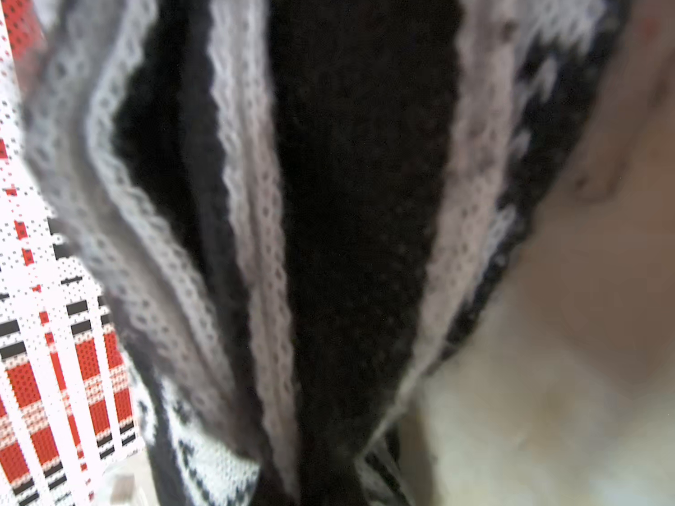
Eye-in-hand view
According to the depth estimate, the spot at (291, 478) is 64 mm from the camera.
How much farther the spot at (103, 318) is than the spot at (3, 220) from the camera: 115 mm.
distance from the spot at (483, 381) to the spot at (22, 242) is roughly 434 mm
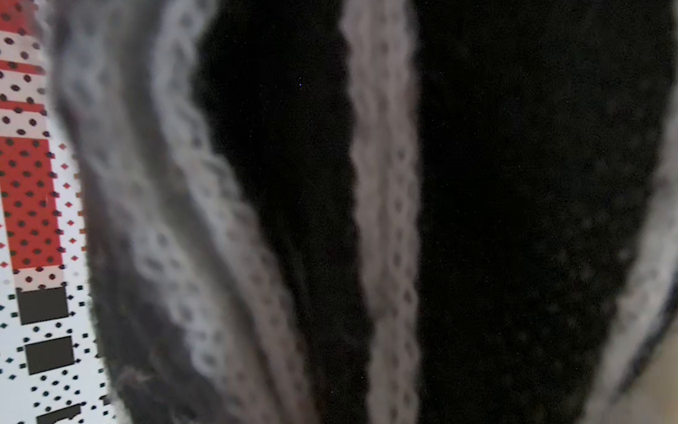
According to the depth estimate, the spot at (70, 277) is 284 mm from the camera.
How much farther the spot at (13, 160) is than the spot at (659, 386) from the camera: 180 mm.
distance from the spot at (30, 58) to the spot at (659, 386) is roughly 318 mm
